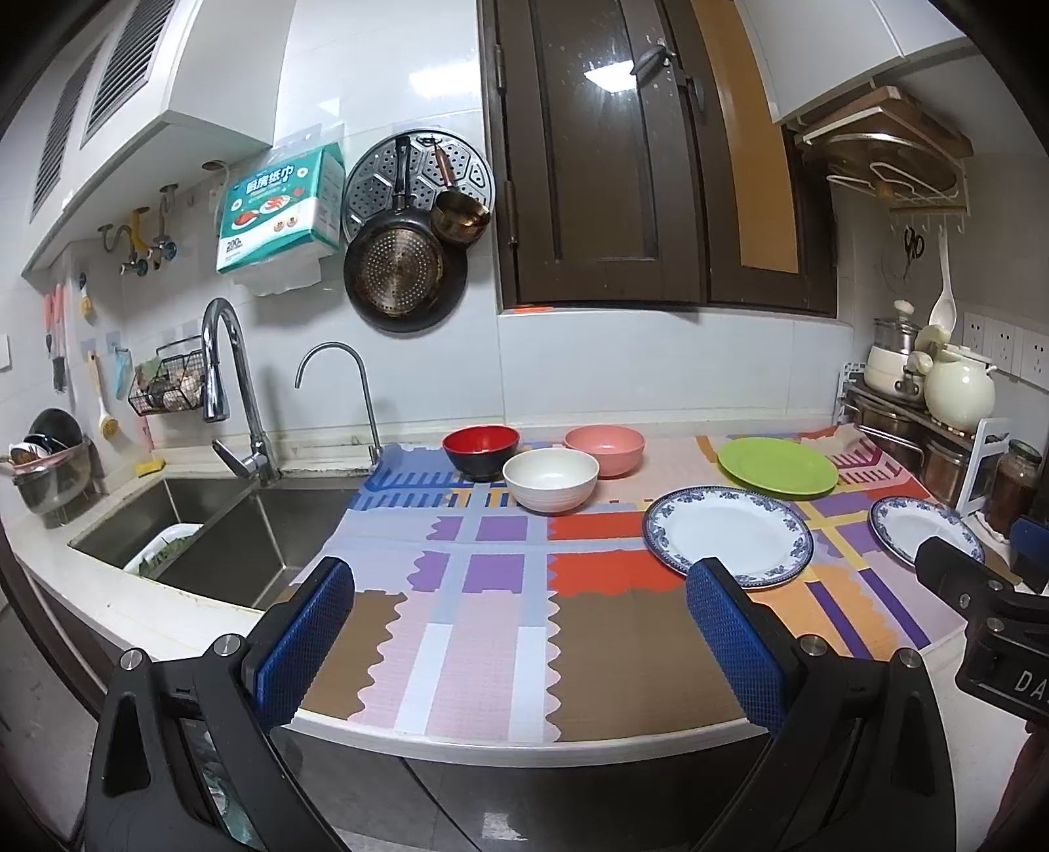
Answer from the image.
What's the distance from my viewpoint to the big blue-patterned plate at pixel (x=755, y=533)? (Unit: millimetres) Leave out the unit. 432
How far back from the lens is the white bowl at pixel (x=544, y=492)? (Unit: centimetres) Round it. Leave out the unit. 48
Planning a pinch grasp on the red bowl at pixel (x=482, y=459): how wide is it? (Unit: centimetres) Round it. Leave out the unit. 10
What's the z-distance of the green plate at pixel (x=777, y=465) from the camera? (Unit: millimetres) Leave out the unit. 590
